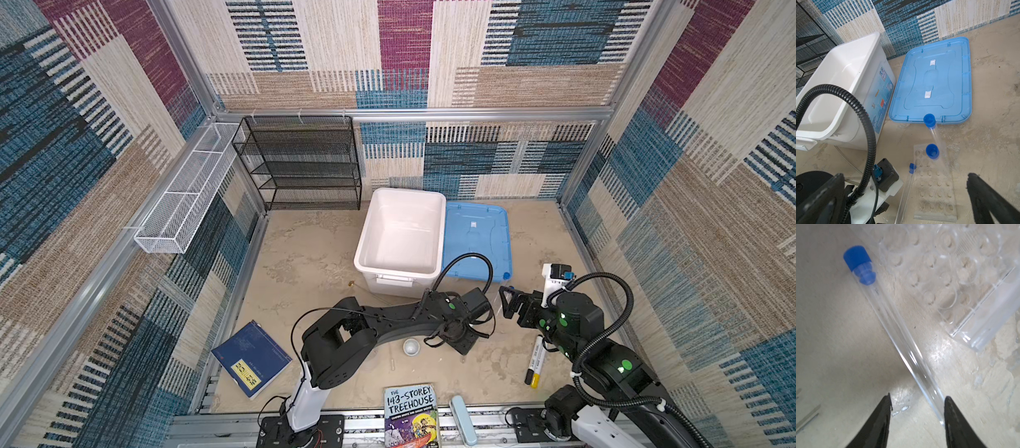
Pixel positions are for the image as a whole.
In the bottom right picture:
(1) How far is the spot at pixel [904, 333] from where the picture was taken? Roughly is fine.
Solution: approximately 107 mm
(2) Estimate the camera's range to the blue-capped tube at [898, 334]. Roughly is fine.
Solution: approximately 107 mm
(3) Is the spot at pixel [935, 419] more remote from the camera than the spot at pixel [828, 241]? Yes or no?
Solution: yes
